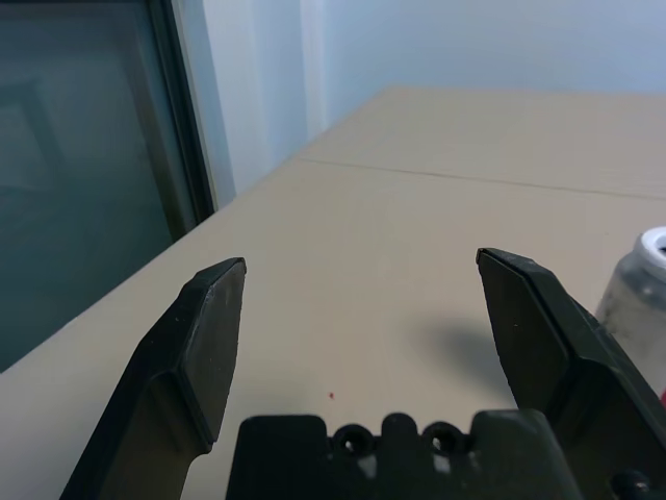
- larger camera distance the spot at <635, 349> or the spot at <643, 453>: The spot at <635, 349>.
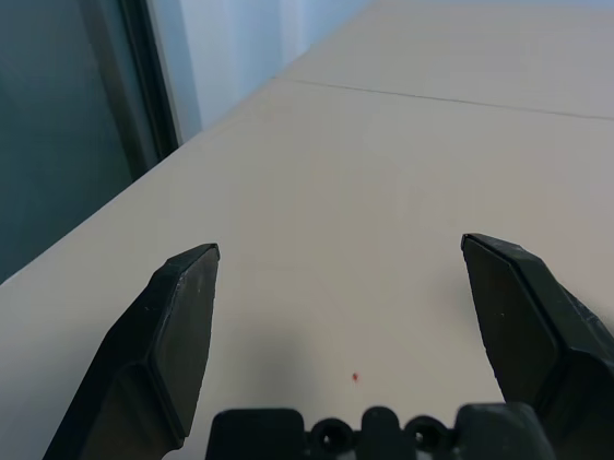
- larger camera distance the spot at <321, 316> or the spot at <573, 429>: The spot at <321, 316>.
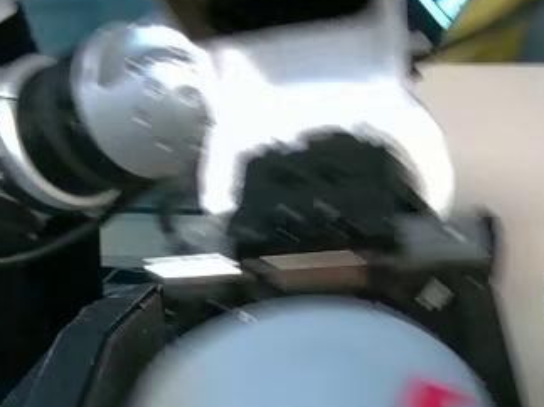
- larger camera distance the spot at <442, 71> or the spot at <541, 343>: The spot at <442, 71>.
